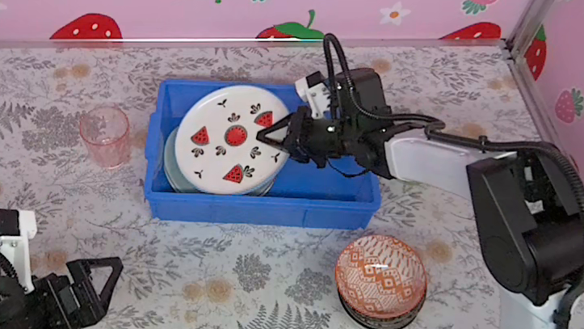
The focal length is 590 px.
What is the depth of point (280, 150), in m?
0.94
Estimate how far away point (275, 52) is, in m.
1.23
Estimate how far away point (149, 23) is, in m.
1.24
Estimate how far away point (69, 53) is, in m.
1.23
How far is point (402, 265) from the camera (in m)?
0.83
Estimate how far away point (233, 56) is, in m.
1.23
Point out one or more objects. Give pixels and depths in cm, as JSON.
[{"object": "red patterned bowl", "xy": [381, 281], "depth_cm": 83.7}, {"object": "pink translucent cup", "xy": [106, 132], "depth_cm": 109.1}]
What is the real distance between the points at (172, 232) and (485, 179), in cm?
54.0
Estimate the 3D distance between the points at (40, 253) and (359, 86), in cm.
56.1
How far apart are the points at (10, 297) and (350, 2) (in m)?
0.87
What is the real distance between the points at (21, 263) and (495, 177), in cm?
48.4
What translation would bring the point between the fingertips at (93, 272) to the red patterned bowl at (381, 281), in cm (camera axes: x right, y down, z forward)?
38.4, 5.2, 13.0
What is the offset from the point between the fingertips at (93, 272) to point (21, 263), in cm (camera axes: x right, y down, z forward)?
-5.9, -3.4, -8.5
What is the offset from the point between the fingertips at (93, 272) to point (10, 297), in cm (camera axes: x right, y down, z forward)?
-6.5, -0.3, -10.1
